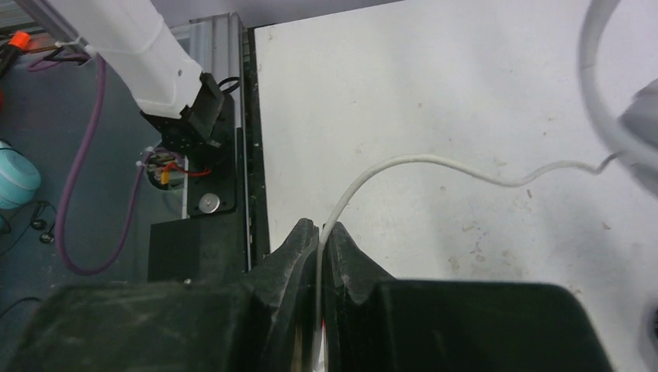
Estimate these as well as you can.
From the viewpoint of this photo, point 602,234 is 16.0 inches away.
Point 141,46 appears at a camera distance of 11.3 inches.
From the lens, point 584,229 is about 16.2 inches away.
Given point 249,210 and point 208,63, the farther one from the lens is point 208,63.
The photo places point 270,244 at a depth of 17.5 inches.
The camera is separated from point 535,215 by 16.7 inches.
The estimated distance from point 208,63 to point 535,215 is 21.9 inches.
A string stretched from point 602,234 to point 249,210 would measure 17.7 inches.
